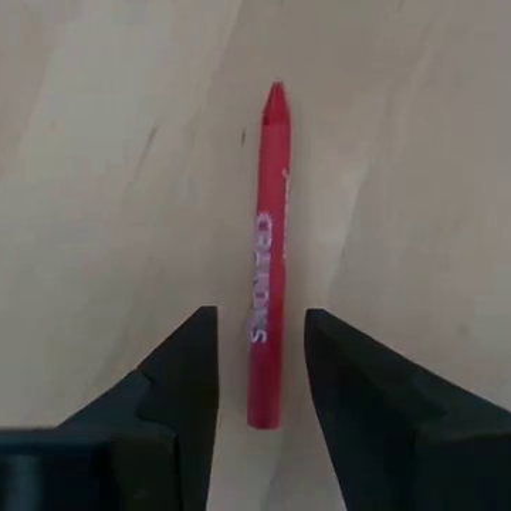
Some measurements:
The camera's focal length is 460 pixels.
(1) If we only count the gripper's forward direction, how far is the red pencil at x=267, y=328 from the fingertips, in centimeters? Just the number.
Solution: 0.6
